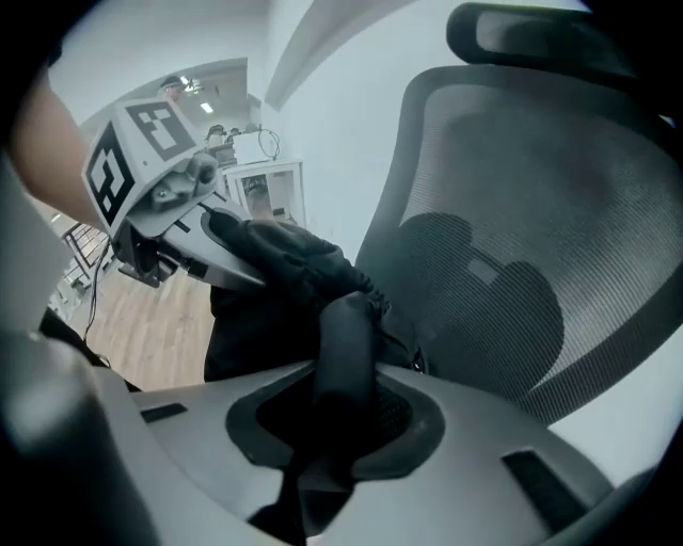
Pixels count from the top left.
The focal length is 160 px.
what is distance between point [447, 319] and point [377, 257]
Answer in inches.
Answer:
7.2 inches
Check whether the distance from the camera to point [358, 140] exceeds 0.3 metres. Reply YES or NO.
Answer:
YES
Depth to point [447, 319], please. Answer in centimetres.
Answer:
18.5 centimetres
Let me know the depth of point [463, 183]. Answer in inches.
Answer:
7.3 inches
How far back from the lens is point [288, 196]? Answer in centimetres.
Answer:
182.4 centimetres
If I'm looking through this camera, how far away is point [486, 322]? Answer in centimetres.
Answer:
15.2 centimetres
